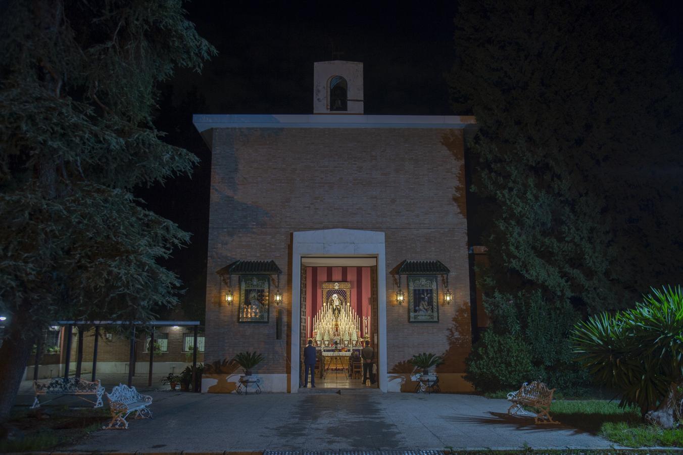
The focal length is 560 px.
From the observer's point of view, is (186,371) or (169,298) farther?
(186,371)

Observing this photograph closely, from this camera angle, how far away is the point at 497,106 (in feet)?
58.3

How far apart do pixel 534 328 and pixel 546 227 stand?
3.20 meters

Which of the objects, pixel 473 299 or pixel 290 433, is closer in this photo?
pixel 290 433

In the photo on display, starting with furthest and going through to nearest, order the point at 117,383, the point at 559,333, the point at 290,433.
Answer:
the point at 117,383 > the point at 559,333 > the point at 290,433

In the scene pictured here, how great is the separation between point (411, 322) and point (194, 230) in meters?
12.1

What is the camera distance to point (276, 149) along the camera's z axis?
18.3 meters

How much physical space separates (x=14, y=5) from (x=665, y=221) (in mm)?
17317

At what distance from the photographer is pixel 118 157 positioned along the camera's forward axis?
12.2 m

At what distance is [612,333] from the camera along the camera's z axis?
10.6 meters

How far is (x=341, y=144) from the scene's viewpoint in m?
18.4

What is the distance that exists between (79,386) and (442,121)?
1302cm

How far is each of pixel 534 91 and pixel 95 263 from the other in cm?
1358

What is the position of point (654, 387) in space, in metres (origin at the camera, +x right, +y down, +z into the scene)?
(5.54, 2.83, 9.92)

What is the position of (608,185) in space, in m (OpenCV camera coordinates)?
(8.03, -1.25, 16.84)

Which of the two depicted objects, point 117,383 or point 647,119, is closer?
point 647,119

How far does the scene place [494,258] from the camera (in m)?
17.5

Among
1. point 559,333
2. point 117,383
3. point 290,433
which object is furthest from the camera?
point 117,383

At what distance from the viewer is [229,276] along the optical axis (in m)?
17.6

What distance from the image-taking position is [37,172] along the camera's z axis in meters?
11.4

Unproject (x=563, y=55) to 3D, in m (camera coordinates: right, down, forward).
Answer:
(6.91, -5.36, 17.47)

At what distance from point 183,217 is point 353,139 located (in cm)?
1019

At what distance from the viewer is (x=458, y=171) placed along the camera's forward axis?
60.2ft
